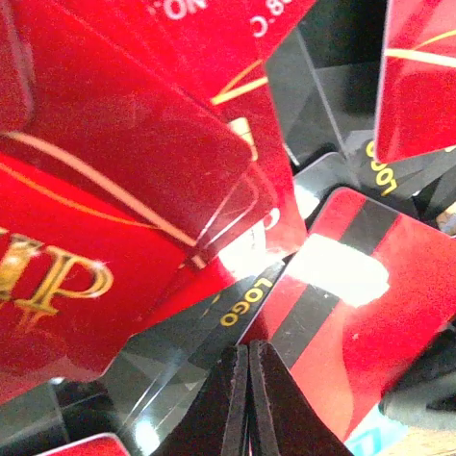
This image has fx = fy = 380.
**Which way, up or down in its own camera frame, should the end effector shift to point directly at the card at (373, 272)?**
Up

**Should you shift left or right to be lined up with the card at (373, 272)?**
Right

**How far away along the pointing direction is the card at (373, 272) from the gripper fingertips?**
1 cm

